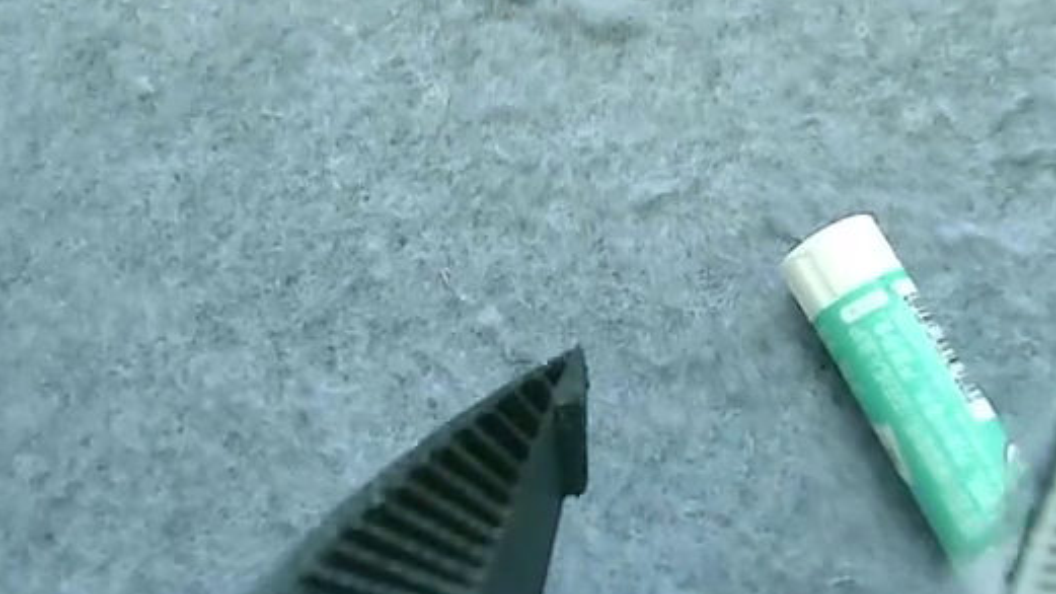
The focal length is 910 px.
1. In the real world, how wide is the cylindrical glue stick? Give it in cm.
1.8 centimeters
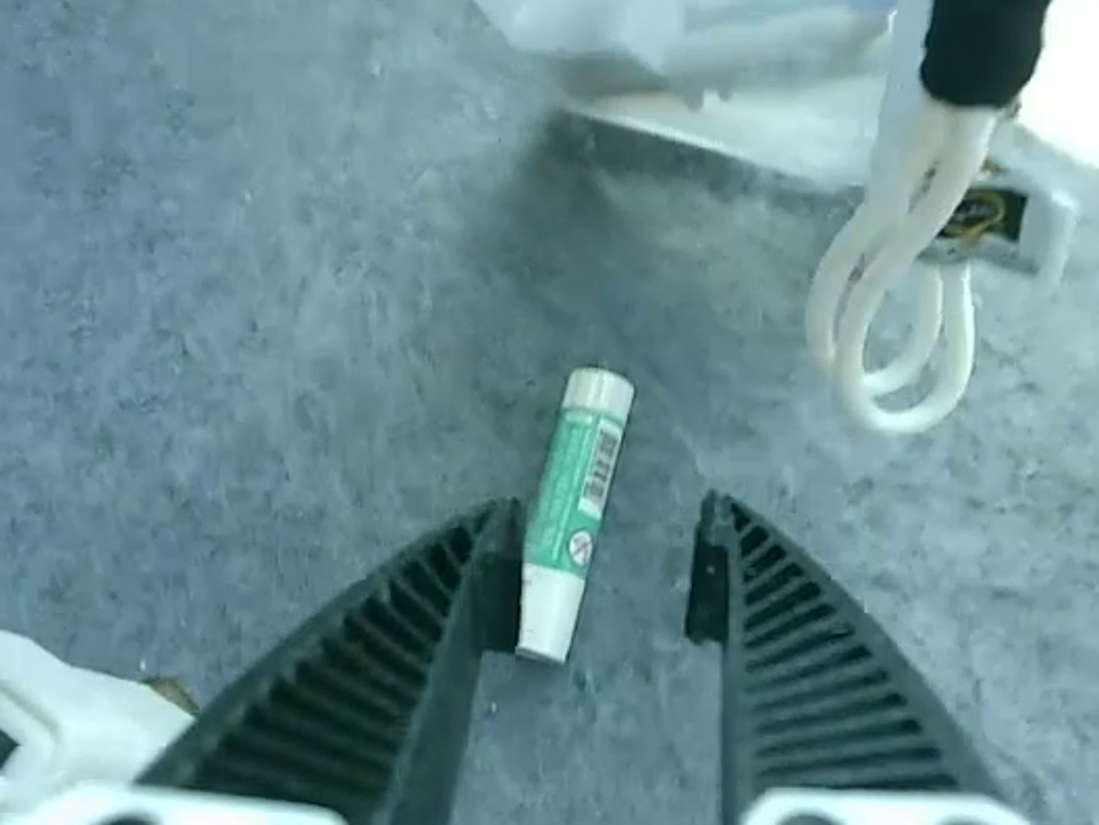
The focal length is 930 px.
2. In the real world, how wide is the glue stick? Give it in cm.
1.9 centimeters
